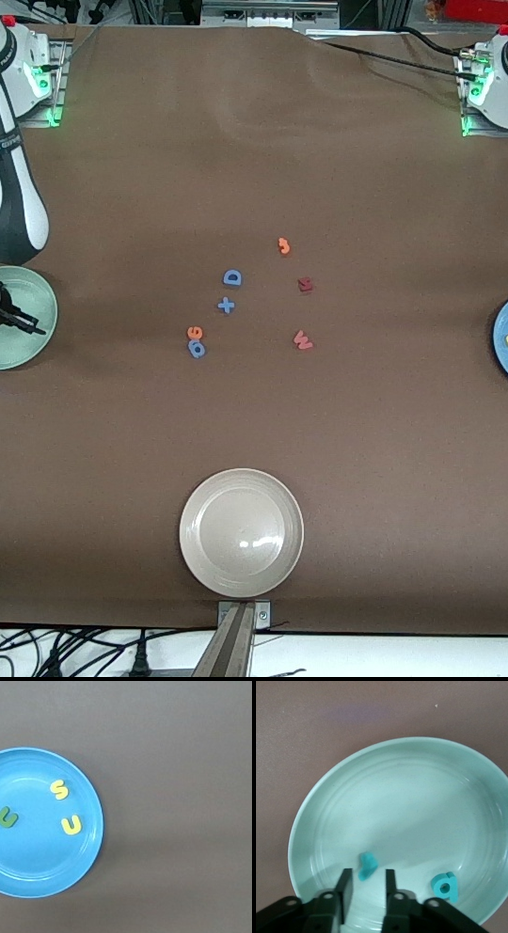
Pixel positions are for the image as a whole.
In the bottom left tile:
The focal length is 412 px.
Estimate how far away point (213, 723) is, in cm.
52.2
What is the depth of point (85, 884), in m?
0.570
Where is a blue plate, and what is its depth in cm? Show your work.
Pixel: (32, 865)
Edges: (27, 748), (27, 897)
Size in the image = 897 - 748 = 149 px
Actual size ≈ 19.6 cm
Distance = focal length × actual size / size in the image = 412 × 19.6 / 149 = 54.2 cm
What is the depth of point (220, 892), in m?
0.569
